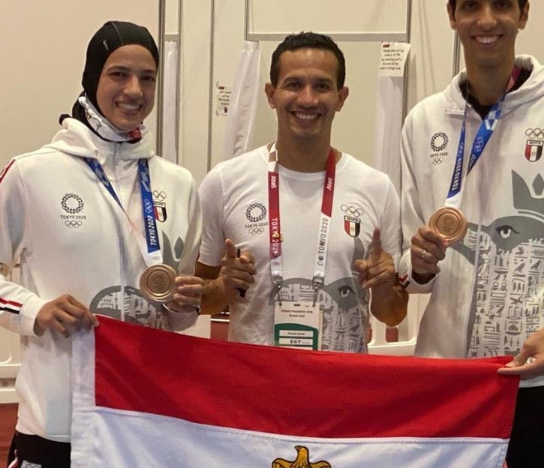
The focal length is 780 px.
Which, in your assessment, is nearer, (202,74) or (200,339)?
(200,339)

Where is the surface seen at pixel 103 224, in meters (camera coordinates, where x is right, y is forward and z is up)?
(-0.46, 2.14, 0.03)

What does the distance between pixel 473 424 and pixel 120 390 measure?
100cm

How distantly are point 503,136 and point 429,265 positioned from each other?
445 mm

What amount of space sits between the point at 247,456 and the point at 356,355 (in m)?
0.42

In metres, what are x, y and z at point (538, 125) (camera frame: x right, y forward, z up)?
(0.76, 2.22, 0.31)

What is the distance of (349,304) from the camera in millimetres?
2338

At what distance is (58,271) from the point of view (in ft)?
6.99

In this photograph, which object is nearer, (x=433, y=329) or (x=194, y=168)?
(x=433, y=329)

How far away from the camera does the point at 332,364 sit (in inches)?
87.5

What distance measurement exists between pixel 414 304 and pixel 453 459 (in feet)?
7.82

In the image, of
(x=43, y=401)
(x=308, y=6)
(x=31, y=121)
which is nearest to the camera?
(x=43, y=401)

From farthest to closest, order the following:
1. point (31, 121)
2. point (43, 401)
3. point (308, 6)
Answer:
point (308, 6)
point (31, 121)
point (43, 401)

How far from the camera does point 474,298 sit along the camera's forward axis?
2.26m

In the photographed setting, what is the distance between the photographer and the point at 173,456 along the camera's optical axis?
2238 millimetres

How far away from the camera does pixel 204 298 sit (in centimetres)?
241

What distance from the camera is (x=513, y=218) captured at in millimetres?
2213

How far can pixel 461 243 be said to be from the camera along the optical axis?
90.0 inches

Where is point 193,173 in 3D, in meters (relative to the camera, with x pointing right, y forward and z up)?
(-0.56, 5.67, 0.44)

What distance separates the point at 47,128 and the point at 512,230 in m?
2.44

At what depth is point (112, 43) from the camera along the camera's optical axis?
2228mm

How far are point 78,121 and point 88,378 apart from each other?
28.2 inches
